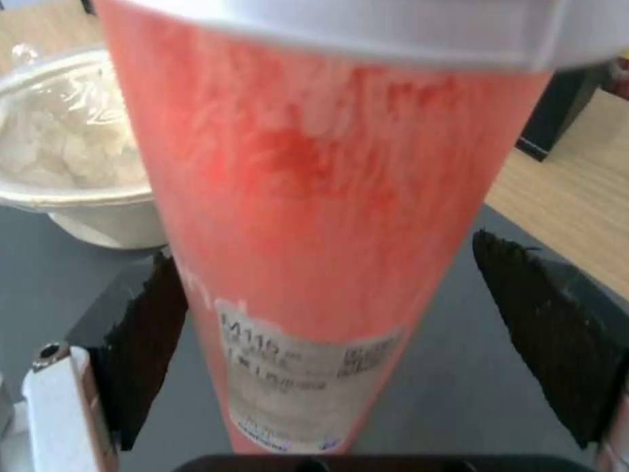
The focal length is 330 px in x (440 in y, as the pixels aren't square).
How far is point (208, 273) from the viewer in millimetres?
70

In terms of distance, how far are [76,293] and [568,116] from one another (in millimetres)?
414

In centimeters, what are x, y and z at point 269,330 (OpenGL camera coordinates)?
(-1.0, -1.5, -7.1)

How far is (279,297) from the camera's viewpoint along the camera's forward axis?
0.064m

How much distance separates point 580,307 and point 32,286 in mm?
302

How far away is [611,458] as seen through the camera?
0.074 meters

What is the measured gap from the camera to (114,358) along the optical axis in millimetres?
74

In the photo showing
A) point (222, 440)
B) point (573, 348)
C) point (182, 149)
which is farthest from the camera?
point (222, 440)

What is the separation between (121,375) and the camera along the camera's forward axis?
3.00 inches

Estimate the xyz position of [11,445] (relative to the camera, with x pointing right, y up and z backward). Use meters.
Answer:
(-0.059, -0.030, -0.063)

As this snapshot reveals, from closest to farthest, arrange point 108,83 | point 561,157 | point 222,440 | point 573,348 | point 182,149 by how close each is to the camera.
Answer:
point 182,149
point 573,348
point 222,440
point 108,83
point 561,157

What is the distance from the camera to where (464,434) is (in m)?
0.176

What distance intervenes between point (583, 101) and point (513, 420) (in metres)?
0.272

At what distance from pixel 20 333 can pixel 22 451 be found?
0.198 metres

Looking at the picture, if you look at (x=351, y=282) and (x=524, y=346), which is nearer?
(x=351, y=282)

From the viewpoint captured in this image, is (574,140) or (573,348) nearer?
(573,348)

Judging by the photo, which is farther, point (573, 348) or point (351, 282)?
point (573, 348)

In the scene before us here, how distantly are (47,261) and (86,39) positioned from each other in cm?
32.0

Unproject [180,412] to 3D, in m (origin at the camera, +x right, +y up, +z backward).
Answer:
(-0.075, -0.074, -0.182)

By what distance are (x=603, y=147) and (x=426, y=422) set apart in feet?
0.958

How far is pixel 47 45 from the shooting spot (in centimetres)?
43.5

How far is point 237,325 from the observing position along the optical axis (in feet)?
0.245

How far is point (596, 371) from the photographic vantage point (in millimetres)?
77
